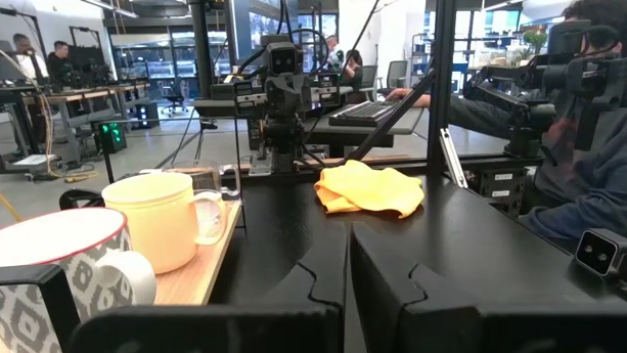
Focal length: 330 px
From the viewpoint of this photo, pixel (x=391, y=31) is 4419 millimeters away.
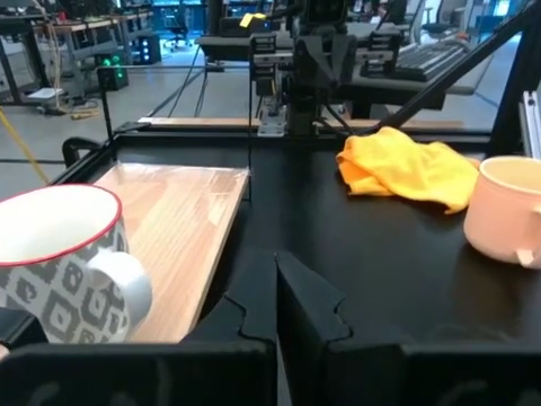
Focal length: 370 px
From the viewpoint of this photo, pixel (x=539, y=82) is 605 millimeters away.
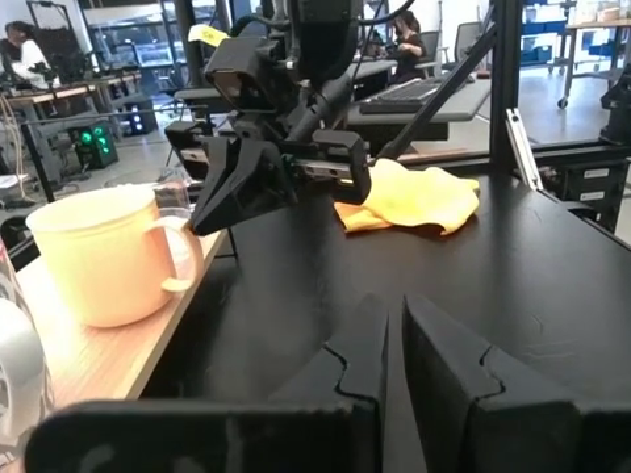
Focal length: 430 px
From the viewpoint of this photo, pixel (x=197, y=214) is 305 millimeters away.
